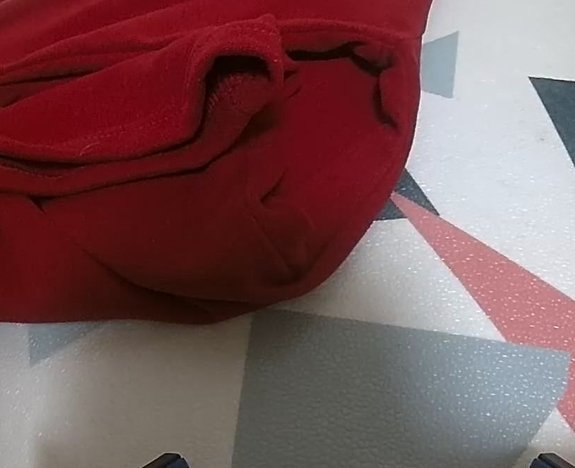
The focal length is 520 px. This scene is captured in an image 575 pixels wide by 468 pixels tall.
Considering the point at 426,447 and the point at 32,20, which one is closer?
the point at 426,447

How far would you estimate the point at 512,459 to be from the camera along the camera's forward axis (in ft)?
0.434

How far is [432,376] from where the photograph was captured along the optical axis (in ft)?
0.496

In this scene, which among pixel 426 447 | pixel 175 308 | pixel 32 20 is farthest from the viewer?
pixel 32 20

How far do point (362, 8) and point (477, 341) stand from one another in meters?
0.165

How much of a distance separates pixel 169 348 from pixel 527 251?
0.129m

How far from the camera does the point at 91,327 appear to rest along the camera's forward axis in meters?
0.175

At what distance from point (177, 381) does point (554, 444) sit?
12.0 centimetres

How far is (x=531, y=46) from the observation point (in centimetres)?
25.1

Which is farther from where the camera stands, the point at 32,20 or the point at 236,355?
the point at 32,20

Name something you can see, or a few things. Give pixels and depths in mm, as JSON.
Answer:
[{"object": "red garment", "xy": [138, 150], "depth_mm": 172}]

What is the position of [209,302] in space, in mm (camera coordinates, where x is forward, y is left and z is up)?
(172, 26, -22)

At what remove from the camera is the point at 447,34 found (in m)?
0.258

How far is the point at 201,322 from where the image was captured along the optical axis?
0.170m

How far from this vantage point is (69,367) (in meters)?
0.166

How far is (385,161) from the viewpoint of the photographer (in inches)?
7.54

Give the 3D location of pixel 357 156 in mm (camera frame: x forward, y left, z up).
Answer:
(192, -25, 29)

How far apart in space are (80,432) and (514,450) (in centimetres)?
13.7
